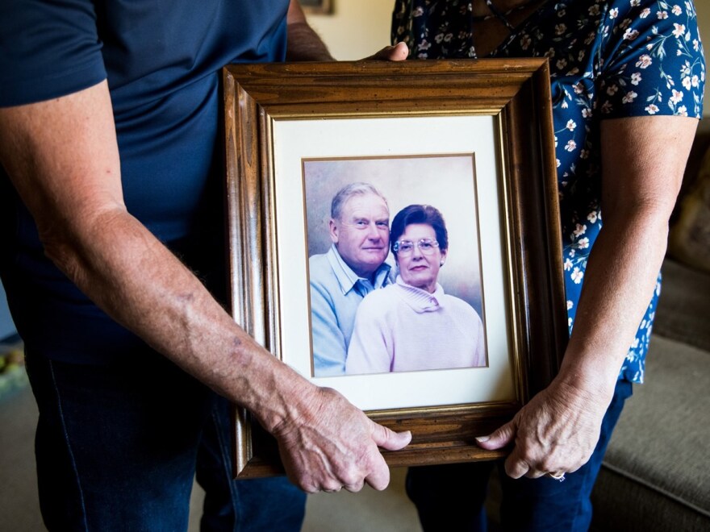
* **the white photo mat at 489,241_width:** 26.9 cm
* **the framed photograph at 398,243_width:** 38.5 cm
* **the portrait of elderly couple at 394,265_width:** 19.7 cm
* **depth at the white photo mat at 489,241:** 115.4 cm
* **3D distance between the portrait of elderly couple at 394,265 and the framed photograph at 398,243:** 2.7 cm
